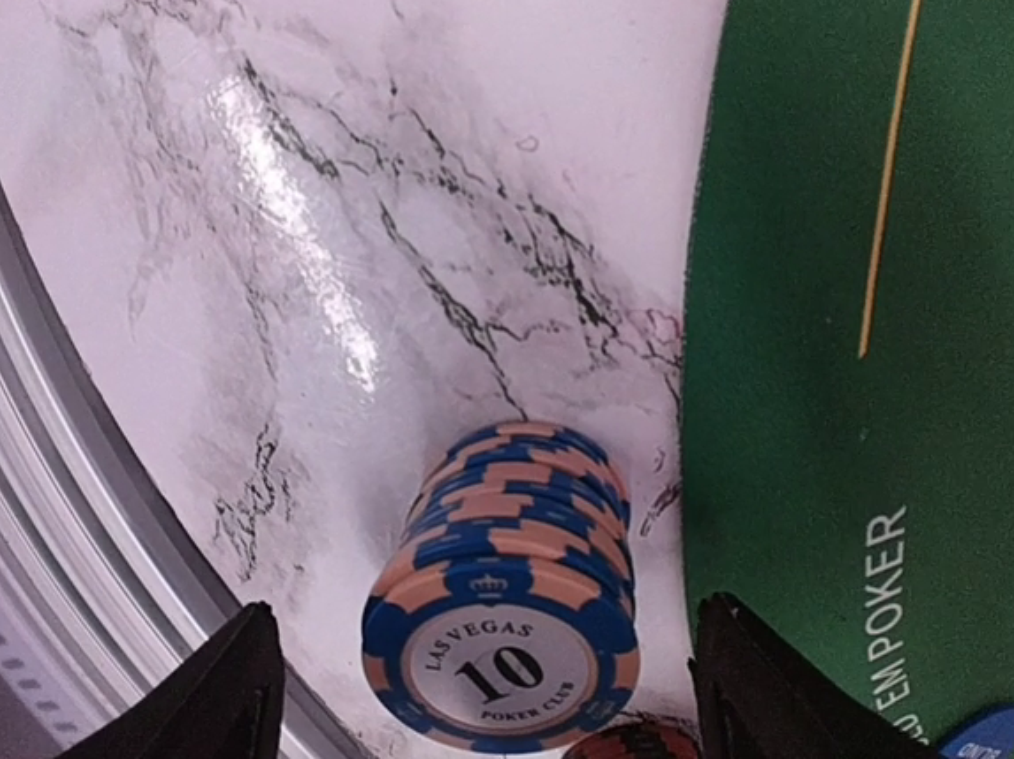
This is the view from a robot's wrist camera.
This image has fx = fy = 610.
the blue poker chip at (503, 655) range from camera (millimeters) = 75
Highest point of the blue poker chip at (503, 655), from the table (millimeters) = 44
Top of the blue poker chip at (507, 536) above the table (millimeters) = 41
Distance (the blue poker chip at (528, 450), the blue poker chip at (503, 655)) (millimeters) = 36
